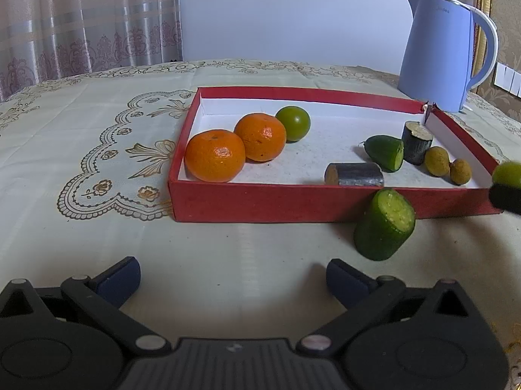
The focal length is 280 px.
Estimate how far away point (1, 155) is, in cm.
26.4
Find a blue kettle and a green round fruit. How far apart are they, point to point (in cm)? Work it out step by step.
Blue kettle: pixel (438, 56), depth ≈ 37.8 cm
Green round fruit: pixel (295, 120), depth ≈ 25.2 cm
Gap in the image plane ≈ 37.5 cm
Depth gap = 37.8 - 25.2 = 12.6 cm
Total distance = sqrt(gap in the image plane^2 + depth gap^2) = sqrt(37.5^2 + 12.6^2) = 39.6 cm
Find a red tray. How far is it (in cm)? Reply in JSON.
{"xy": [234, 201], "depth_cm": 17.1}
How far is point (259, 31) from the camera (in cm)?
104.1
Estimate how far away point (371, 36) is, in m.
0.904
